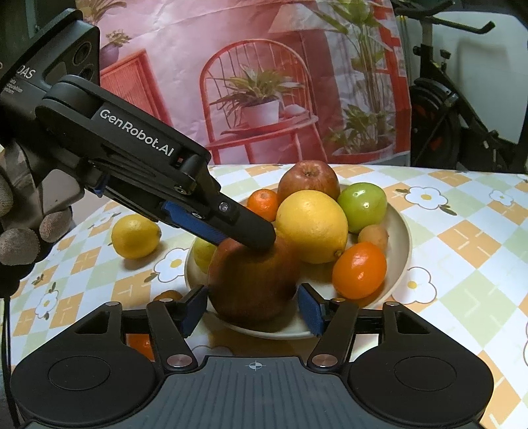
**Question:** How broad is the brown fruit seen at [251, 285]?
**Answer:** About 0.05 m.

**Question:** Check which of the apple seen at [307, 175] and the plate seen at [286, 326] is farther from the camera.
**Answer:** Probably the apple.

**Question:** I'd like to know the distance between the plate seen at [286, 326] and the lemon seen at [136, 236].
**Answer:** Looks like 0.20 m.

